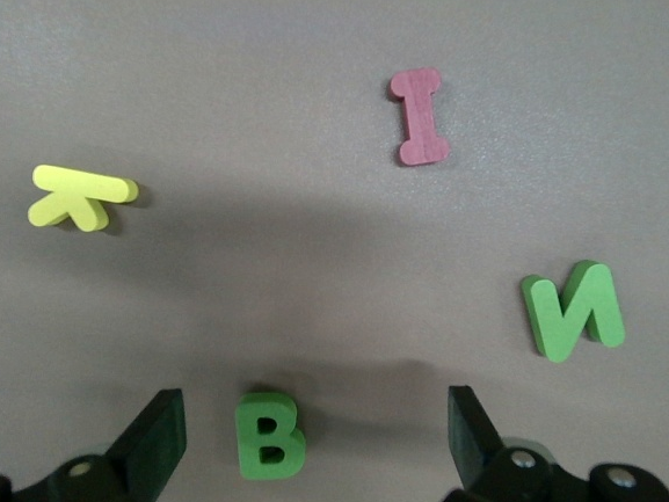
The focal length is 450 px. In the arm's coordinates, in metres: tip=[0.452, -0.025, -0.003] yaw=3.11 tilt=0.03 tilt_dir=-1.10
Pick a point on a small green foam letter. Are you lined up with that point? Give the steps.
Small green foam letter: pixel (588, 305)
Going straight down, the gripper lands at: (318, 388)
Offset right in the picture ≈ 0.098 m
Offset up in the picture ≈ 0.033 m
Picture right, in the arm's axes = (cos(yaw), sin(yaw)) = (cos(3.11), sin(3.11)) = (-1.000, 0.032)
Picture up, in the arm's axes = (-sin(yaw), cos(yaw)) = (-0.032, -1.000)
Move = offset right × picture right + offset up × picture up = 0.098 × (-1.000, 0.032) + 0.033 × (-0.032, -1.000) = (-0.099, -0.030) m
New position = tip + move = (0.452, -0.025) + (-0.099, -0.030) = (0.353, -0.055) m
Distance to move = √((-0.099)² + (-0.030)²) = 0.103 m
Lined up (within 0.02 m)? 0.103 ≥ 0.02, so no
